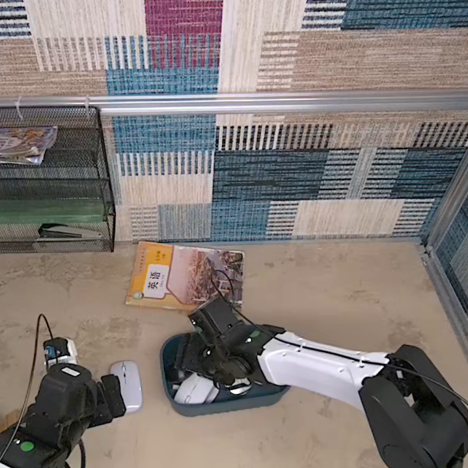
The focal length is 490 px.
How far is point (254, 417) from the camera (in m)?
0.94
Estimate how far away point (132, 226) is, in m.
1.21
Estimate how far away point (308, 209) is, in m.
1.19
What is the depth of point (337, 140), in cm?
105.4
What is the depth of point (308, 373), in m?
0.62
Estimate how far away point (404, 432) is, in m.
0.51
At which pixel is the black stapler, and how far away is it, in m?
(47, 230), 1.114 m
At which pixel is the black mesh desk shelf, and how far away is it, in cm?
(6, 178), 110.7 cm
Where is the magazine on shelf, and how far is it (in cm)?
(27, 144), 88.7 cm
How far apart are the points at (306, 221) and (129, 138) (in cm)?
48.7
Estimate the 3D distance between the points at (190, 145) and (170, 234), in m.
0.26
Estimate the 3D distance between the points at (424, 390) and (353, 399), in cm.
8.0
